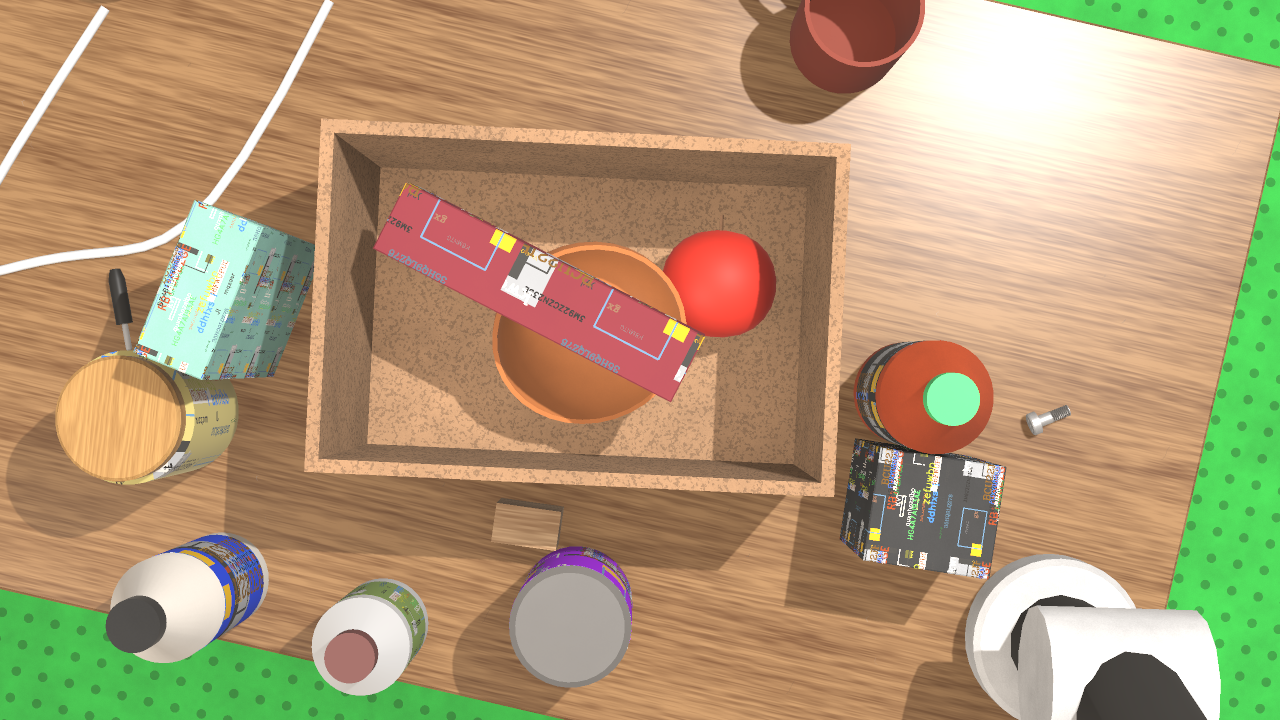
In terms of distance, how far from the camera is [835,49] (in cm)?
109.7

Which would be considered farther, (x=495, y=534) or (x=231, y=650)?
(x=231, y=650)

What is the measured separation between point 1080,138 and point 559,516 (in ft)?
1.406

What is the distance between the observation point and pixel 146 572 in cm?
95.2

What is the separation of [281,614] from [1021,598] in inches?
19.22

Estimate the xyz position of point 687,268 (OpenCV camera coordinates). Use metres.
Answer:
(0.030, -0.057, 1.032)

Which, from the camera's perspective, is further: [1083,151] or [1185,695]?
[1083,151]

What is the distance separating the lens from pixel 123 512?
1101 millimetres

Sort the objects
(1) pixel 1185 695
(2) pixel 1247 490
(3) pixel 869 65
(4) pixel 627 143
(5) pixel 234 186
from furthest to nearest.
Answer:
(2) pixel 1247 490 → (5) pixel 234 186 → (3) pixel 869 65 → (4) pixel 627 143 → (1) pixel 1185 695

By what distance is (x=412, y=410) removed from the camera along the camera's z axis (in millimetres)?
1098

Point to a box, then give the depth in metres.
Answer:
(922, 509), 0.983 metres

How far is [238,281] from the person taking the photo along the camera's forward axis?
3.019ft

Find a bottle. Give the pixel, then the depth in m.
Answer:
(924,395), 0.938 m

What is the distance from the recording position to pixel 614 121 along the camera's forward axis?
1.101 metres

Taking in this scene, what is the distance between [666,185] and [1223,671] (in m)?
1.161

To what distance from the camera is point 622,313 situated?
958 millimetres

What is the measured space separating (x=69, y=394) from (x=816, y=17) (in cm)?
53.2

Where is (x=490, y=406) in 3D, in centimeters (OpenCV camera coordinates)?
(-10.0, 3.1, 109.8)

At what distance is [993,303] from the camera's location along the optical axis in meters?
1.101
